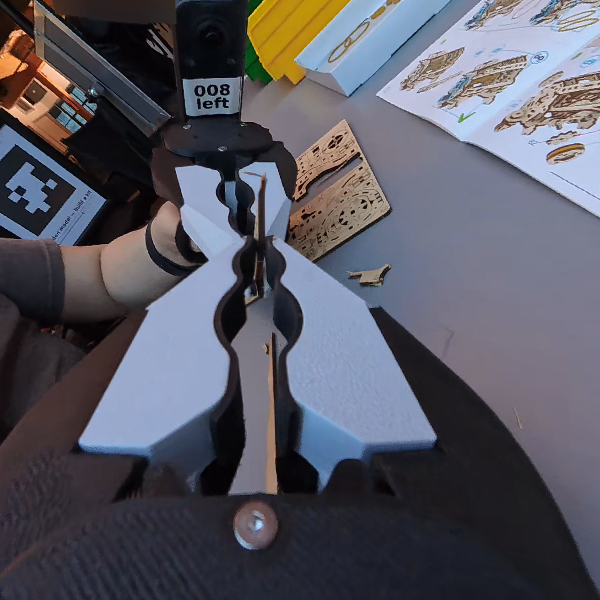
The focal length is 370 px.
Question: nearer the camera? the open instruction booklet at column 584, row 95 or the thin wooden strip at column 260, row 209
Answer: the thin wooden strip

Question: What's nearer the camera in this picture, point column 450, row 194 or the white box at column 394, row 19?
Answer: point column 450, row 194

Question: Is it point column 61, row 240 or point column 559, row 303 that's closer to the camera?
Answer: point column 559, row 303

Question: Point column 375, row 133 — depth?
Answer: 30.9 centimeters

